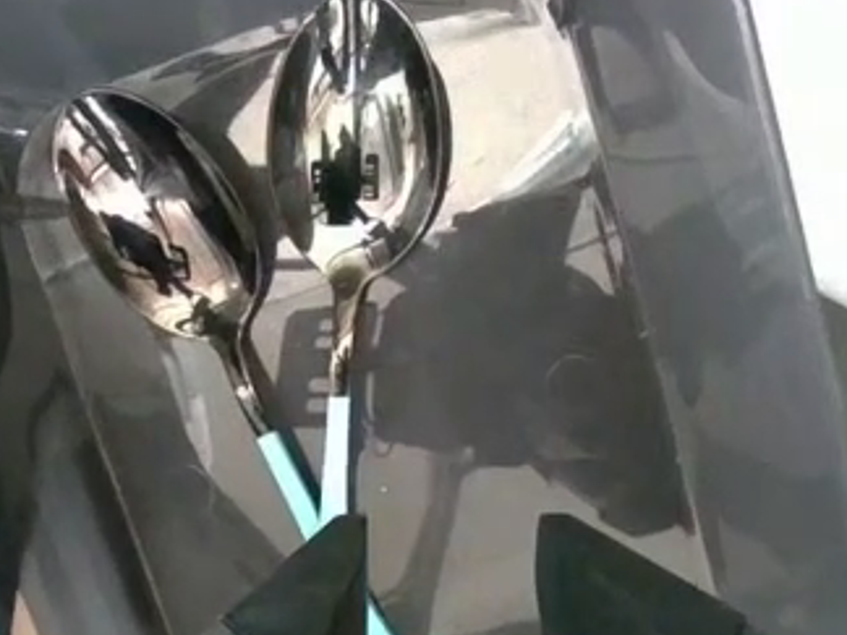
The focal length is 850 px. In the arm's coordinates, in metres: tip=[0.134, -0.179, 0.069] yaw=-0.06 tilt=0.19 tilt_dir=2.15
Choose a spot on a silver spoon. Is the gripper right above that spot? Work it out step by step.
Silver spoon: pixel (359, 113)
Going straight down, the gripper lands at: (460, 412)
Gap right in the image ~ -0.019 m
Gap up in the image ~ 0.061 m
Image right, in the arm's axes = (cos(yaw), sin(yaw)) = (cos(-0.06), sin(-0.06)) = (0.998, -0.060)
Image up, in the arm's axes = (-sin(yaw), cos(yaw)) = (0.060, 0.998)
Move = gap right * image right + gap up * image up = -0.019 * (0.998, -0.060) + 0.061 * (0.060, 0.998) = (-0.015, 0.062) m
Target = tip + move = (0.134, -0.179) + (-0.015, 0.062) = (0.119, -0.117) m
Distance to move = sqrt((-0.015)**2 + 0.062**2) = 0.064 m
Lined up (within 0.02 m)? 0.064 >= 0.02, so no
